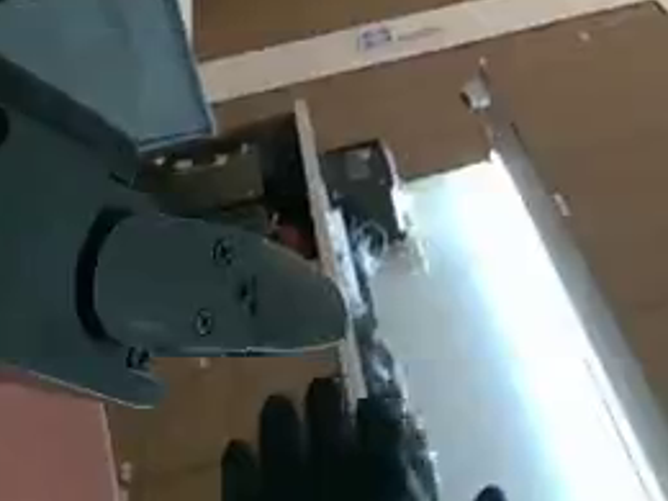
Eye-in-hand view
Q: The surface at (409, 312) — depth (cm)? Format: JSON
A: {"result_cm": 298.9}
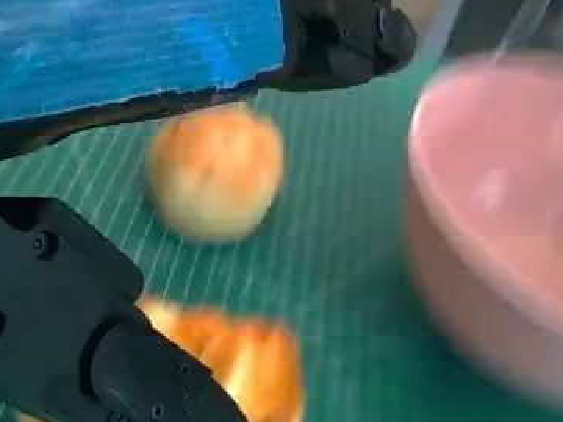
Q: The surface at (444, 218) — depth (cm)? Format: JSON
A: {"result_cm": 23.7}
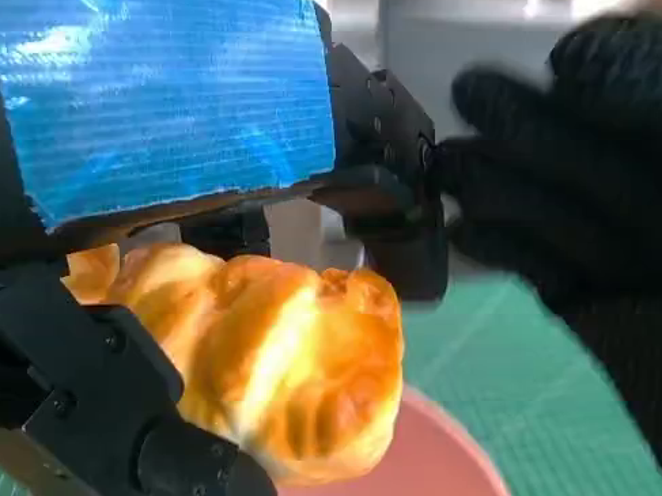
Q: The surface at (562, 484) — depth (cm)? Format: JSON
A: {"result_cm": 31.4}
